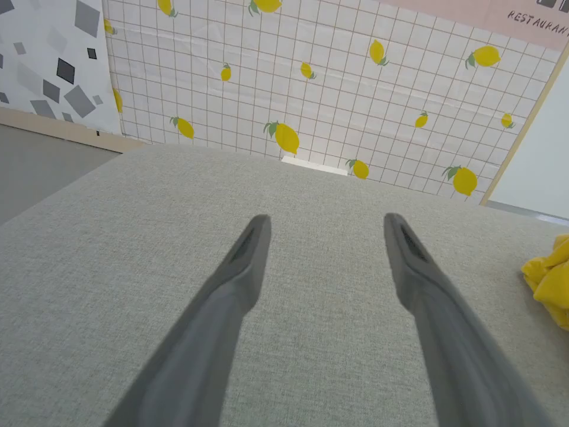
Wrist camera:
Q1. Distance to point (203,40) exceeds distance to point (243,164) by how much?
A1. around 39.2cm

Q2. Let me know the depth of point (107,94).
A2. around 96.9cm

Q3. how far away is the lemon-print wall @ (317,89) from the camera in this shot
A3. around 82.1cm

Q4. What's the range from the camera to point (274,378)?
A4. around 18.5cm

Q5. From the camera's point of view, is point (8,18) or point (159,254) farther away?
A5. point (8,18)

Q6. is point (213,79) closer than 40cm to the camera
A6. no

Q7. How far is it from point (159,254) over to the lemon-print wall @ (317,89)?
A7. around 71.2cm

